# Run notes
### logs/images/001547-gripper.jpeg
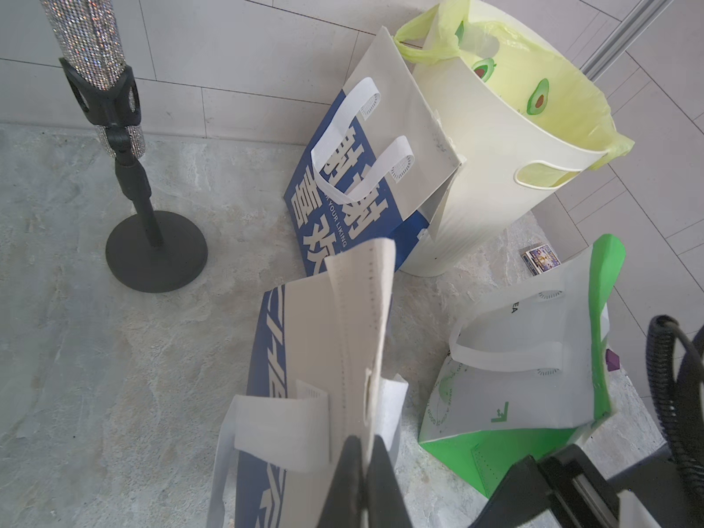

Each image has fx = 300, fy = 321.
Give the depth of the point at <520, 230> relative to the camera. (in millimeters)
708 millimeters
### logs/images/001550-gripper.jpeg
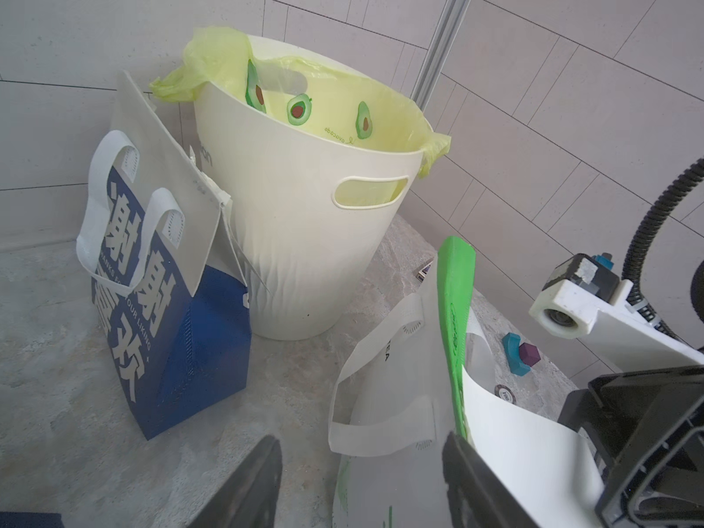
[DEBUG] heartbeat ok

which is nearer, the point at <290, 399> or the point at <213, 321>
the point at <213, 321>
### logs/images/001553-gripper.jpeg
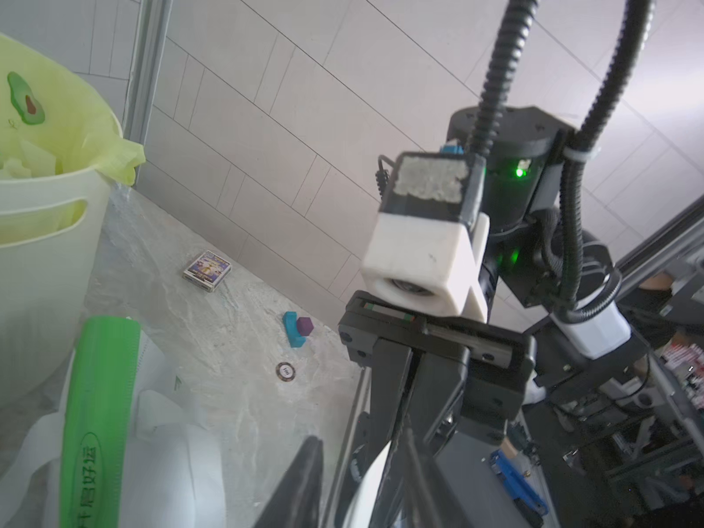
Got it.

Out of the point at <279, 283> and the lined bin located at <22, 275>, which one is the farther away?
the point at <279, 283>
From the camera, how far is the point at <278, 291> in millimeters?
717 millimeters
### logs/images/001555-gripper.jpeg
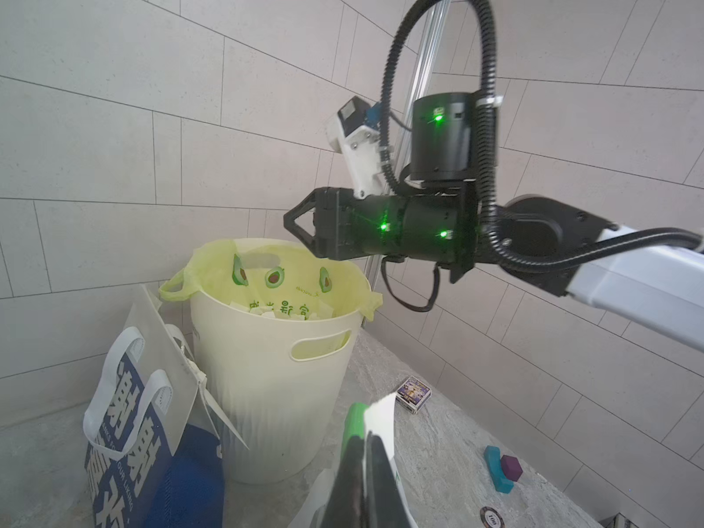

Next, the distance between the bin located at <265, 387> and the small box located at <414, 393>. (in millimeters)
426 millimeters
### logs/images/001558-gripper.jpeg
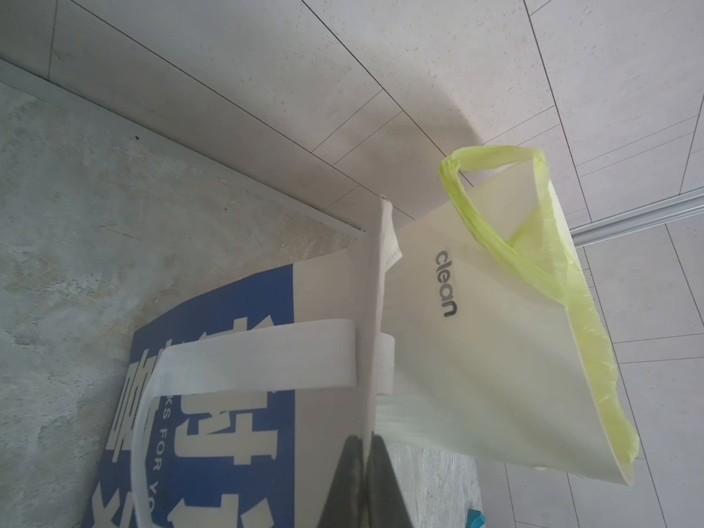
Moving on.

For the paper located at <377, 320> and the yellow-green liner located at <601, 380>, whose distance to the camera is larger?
the yellow-green liner
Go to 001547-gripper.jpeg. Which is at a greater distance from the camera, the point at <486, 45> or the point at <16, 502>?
the point at <486, 45>
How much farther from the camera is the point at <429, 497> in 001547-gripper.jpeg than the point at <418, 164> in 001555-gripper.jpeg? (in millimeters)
128 millimeters
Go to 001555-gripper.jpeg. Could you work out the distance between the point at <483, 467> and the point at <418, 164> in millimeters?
586 millimeters
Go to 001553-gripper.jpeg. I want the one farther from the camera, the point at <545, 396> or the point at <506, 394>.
the point at <545, 396>
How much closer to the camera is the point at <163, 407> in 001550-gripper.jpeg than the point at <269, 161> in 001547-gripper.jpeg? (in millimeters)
257 millimeters
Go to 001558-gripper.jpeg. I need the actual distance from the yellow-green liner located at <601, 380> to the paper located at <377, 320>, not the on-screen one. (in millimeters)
341 millimeters
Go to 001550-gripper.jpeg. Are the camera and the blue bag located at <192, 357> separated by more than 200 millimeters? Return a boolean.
true
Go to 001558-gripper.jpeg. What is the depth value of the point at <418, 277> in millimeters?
236 millimeters
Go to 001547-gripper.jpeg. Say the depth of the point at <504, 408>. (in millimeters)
266 millimeters
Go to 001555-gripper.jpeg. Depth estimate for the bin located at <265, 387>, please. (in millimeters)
365 millimeters
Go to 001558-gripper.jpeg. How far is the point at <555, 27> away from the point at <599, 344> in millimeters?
306 millimeters
